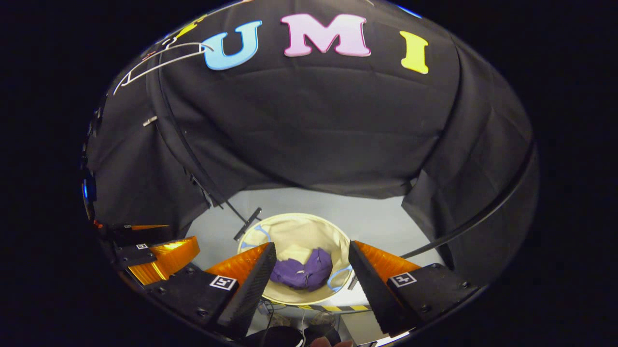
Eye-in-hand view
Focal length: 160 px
how far away is the hamper seen at [289, 227] from the camera in this shot
Use centimetres.
61.6 cm
how far away is point [389, 106] from the camera in this shot
Use centimetres.
59.6 cm
how far away is point [302, 195] from the camera in this shot
Use centimetres.
118.1 cm
